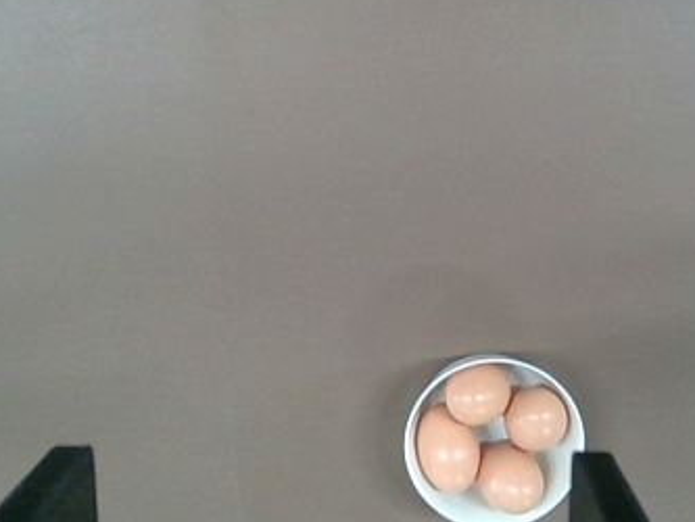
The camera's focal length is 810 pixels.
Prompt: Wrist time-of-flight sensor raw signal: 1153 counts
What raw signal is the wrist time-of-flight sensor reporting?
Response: 1153 counts

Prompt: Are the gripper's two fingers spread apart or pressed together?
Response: Spread apart

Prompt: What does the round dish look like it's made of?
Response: White ceramic or plastic

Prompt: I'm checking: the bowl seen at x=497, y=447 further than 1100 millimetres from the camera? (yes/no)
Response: No.

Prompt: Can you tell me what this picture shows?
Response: A white bowl holding four brown eggs sits on a plain grey-brown surface, with two dark gripper fingertips showing at the bottom edge.

